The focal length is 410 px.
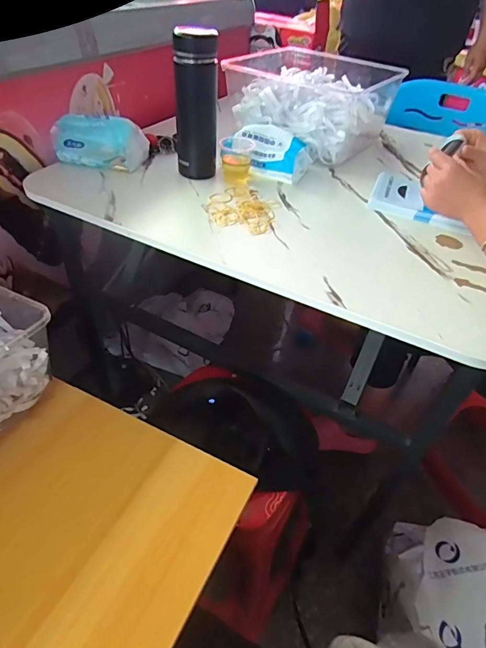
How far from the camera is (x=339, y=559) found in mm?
936

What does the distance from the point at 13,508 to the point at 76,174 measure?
553mm

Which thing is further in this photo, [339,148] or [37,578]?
[339,148]

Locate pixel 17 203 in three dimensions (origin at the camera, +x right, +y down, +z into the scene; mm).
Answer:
(-421, -225, 766)

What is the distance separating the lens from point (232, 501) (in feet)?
1.560

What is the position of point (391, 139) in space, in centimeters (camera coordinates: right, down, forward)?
(36.5, -45.2, 99.5)

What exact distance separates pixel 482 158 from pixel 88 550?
0.827 m

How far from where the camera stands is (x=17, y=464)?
50.4 cm

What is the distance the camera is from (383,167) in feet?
2.788

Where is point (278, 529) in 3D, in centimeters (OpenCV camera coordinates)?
(5.7, 33.2, 64.9)

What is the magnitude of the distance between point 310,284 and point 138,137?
460 millimetres

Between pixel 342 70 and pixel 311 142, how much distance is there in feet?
0.878

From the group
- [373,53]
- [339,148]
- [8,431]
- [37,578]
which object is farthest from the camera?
[373,53]

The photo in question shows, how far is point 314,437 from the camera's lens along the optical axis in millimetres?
1014

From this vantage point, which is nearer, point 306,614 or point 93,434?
point 93,434

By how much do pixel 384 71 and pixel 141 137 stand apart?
555 mm

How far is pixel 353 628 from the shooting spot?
0.834 metres

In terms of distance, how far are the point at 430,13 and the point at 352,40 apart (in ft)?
0.859

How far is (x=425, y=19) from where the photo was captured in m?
1.294

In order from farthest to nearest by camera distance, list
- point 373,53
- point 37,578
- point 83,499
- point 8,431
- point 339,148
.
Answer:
point 373,53, point 339,148, point 8,431, point 83,499, point 37,578

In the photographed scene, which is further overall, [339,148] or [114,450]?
[339,148]

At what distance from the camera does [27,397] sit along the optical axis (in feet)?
1.796

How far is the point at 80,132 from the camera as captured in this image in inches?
29.49
